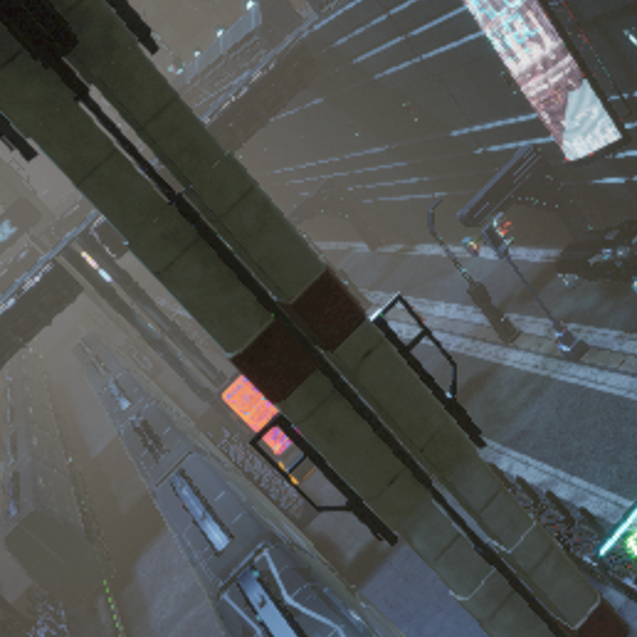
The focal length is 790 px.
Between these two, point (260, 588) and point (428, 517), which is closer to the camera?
point (428, 517)

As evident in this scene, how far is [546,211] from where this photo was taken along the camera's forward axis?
27666 millimetres

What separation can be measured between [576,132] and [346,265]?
22.5m

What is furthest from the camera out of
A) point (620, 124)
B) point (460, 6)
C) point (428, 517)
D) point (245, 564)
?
point (460, 6)

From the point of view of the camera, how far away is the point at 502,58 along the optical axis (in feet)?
82.7

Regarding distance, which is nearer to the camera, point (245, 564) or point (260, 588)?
point (260, 588)

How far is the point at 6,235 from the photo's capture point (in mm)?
55795

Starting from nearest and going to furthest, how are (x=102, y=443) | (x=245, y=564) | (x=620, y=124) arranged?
(x=245, y=564)
(x=620, y=124)
(x=102, y=443)

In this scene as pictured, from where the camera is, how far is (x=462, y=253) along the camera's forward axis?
121ft

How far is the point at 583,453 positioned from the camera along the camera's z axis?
21359mm

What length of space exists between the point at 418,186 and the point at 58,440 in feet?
94.2

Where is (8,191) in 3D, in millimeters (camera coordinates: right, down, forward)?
(-26495, -10742, 66825)

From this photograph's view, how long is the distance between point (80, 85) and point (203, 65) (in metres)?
37.5

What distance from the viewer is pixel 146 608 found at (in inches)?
1294

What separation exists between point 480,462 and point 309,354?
3.87 metres

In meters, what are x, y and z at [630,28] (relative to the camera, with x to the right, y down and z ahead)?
(7.91, -7.34, 20.51)

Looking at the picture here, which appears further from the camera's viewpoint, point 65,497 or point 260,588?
point 65,497

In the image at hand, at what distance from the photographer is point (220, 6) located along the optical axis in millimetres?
70244

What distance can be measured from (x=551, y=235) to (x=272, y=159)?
22738 millimetres

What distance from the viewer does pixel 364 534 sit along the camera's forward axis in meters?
25.0

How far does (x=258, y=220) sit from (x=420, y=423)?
4618 mm

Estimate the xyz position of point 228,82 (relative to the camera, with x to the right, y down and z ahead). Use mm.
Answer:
(-5262, -13511, 45691)

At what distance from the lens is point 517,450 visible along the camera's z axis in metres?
23.3
